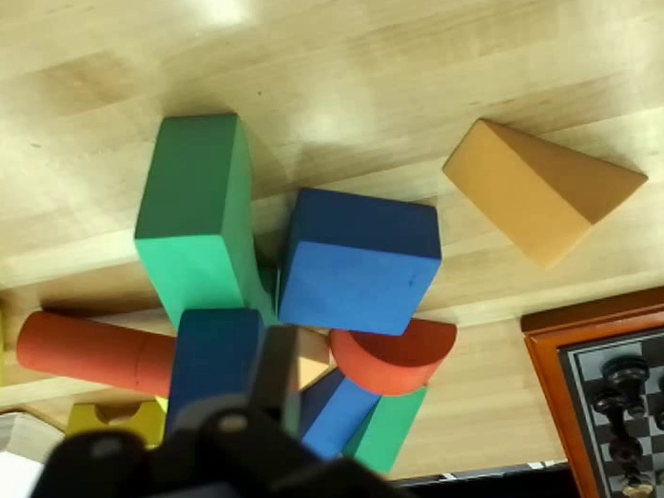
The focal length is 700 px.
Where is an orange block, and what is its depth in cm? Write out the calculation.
Position in the image: (537, 186)
Edges: (491, 121), (593, 224)
Span in pixels = sqrt((593 - 491)**2 + (224 - 121)**2) = 145 px
True span ~ 6.7 cm
Depth = focal length * true span / span in pixels = 700 * 6.7 / 145 = 32.3 cm
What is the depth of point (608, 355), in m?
0.467
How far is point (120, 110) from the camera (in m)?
0.321
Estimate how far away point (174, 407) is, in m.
0.291
